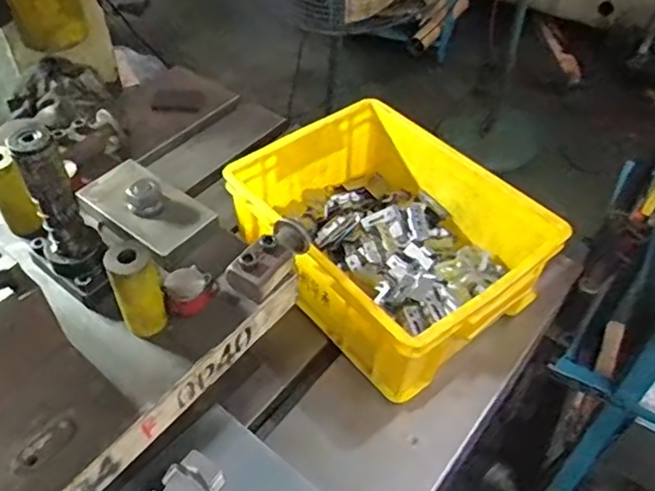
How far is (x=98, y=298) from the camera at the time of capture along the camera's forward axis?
59.3 centimetres

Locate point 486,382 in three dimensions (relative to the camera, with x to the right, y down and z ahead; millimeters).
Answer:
(183, 158, 699)

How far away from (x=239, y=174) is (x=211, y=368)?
0.879ft

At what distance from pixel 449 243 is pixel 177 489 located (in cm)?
46.0

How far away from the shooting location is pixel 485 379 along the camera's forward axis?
70.2 centimetres

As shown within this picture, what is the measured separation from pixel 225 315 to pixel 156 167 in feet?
1.58

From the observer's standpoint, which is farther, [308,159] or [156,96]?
[156,96]

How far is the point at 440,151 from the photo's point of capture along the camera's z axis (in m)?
0.78

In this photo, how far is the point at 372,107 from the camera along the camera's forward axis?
0.85 metres

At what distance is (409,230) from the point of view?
2.634 feet

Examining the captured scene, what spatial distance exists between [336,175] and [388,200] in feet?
0.29

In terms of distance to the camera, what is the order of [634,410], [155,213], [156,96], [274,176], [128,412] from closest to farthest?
[128,412] < [155,213] < [274,176] < [634,410] < [156,96]

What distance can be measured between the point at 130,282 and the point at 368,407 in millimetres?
318

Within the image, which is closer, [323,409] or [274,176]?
[323,409]

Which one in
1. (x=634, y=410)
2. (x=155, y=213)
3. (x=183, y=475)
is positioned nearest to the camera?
(x=183, y=475)

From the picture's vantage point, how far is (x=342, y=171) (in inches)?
35.17

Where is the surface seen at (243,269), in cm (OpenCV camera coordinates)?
(-8.2, 2.4, 57.7)

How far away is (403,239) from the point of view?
0.80m

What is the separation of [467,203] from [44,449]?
1.828ft

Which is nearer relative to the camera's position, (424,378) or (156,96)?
(424,378)

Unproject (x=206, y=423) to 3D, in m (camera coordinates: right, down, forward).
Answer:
(-0.131, 0.193, 0.636)

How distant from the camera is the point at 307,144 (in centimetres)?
80.8

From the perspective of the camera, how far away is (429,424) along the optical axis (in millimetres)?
653
